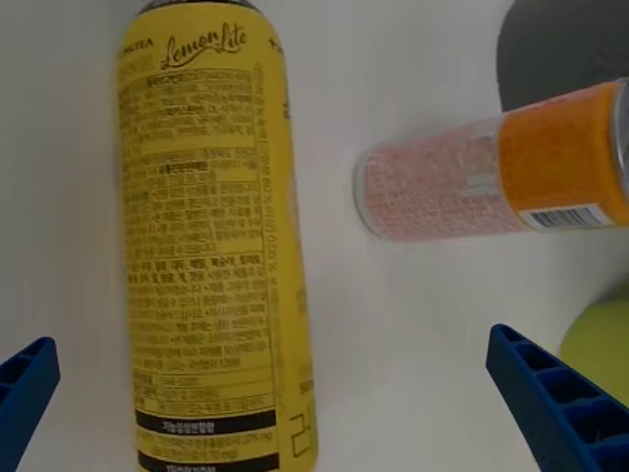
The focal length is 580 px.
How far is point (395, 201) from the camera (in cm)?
27.4
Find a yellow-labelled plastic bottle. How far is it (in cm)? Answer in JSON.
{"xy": [217, 307], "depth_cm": 18.3}
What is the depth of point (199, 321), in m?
0.183
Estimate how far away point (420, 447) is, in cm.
30.1
